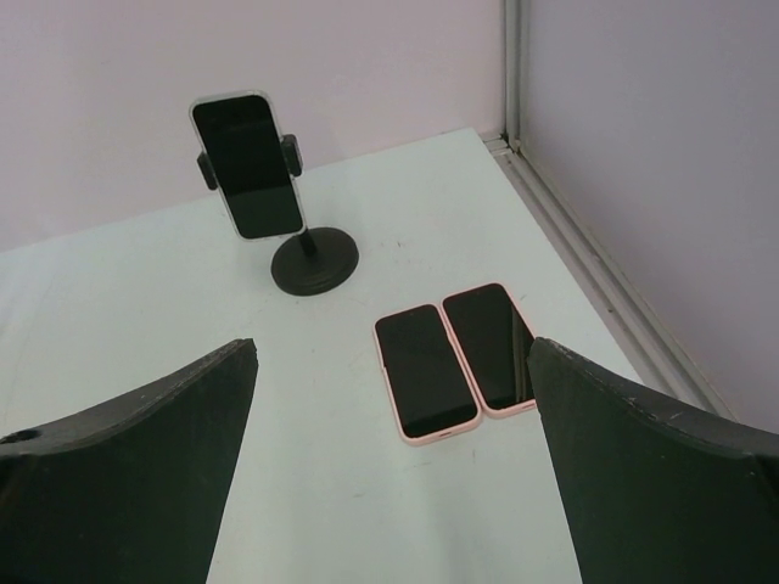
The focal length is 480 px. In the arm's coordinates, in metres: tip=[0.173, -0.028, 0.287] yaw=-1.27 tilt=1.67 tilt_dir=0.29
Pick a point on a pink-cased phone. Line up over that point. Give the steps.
Pink-cased phone: at (480, 396)
Going straight down, the gripper lands at: (465, 583)
Error right in the image ≈ 0.029 m
Error up in the image ≈ 0.145 m
Image right, in the arm's axes = (cos(yaw), sin(yaw)) = (cos(-1.27), sin(-1.27)) = (0.296, -0.955)
Image up, in the arm's axes = (-sin(yaw), cos(yaw)) = (0.955, 0.296)
Move = error right · image right + error up · image up = 0.029 · (0.296, -0.955) + 0.145 · (0.955, 0.296) = (0.147, 0.015) m
Target = tip + move = (0.173, -0.028) + (0.147, 0.015) = (0.320, -0.013) m
Length of the move = √(0.147² + 0.015²) = 0.148 m
Lined up already (within 0.02 m)? 0.148 ≥ 0.02, so no
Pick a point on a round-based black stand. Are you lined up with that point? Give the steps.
Round-based black stand: at (312, 262)
Going straight down, the gripper lands at: (465, 583)
Error right in the image ≈ -0.149 m
Error up in the image ≈ 0.344 m
Image right, in the arm's axes = (cos(yaw), sin(yaw)) = (cos(-1.27), sin(-1.27)) = (0.296, -0.955)
Image up, in the arm's axes = (-sin(yaw), cos(yaw)) = (0.955, 0.296)
Move = error right · image right + error up · image up = -0.149 · (0.296, -0.955) + 0.344 · (0.955, 0.296) = (0.284, 0.244) m
Target = tip + move = (0.173, -0.028) + (0.284, 0.244) = (0.457, 0.216) m
Length of the move = √(0.284² + 0.244²) = 0.374 m
Lined up (within 0.02 m)? 0.374 ≥ 0.02, so no
